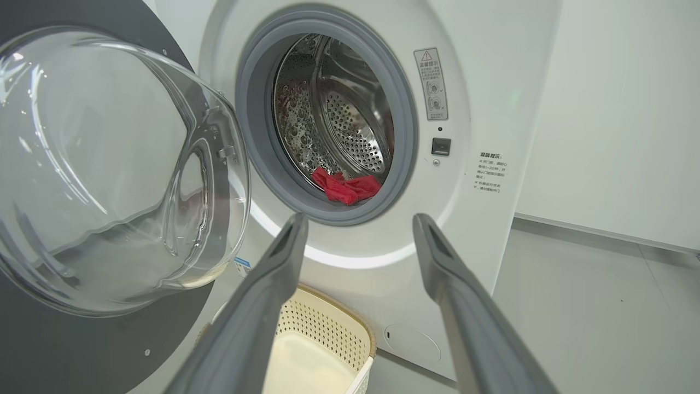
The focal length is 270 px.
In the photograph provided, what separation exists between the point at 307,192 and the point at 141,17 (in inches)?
13.21

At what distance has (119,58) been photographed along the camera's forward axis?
9.01 inches

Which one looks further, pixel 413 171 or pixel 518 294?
pixel 518 294

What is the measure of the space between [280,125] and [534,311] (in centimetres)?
70.2

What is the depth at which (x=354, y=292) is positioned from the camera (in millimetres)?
480

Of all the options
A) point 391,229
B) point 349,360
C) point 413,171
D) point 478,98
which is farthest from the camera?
point 349,360

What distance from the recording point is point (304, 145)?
0.707 meters

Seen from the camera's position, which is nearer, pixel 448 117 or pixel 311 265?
pixel 448 117

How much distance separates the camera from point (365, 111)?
2.350 feet

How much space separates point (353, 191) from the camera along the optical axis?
48.6 centimetres

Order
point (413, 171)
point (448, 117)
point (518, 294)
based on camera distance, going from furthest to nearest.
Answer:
point (518, 294), point (413, 171), point (448, 117)

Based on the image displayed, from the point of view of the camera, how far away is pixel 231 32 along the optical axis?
0.386 m

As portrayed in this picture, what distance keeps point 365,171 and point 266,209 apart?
352 mm

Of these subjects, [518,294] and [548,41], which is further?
[518,294]

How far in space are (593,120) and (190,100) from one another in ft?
2.839

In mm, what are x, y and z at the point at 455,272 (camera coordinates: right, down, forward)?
(30, 22, 75)

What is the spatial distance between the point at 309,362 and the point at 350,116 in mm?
591

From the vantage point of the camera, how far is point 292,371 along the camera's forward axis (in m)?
0.514

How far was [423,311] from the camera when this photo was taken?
0.421 metres

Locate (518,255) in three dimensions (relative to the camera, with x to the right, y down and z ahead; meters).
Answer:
(0.498, 0.178, 0.784)

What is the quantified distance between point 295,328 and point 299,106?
1.722 ft

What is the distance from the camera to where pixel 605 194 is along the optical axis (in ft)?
2.332

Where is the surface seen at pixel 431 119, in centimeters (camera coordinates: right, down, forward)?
(9.4, -8.6, 30.8)
